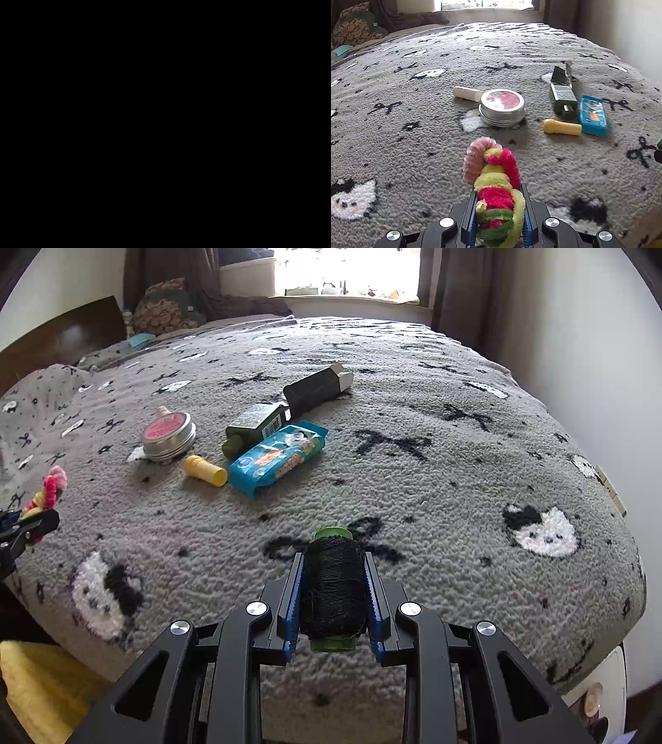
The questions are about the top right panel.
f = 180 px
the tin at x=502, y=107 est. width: 6.7 cm
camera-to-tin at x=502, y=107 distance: 24.2 cm
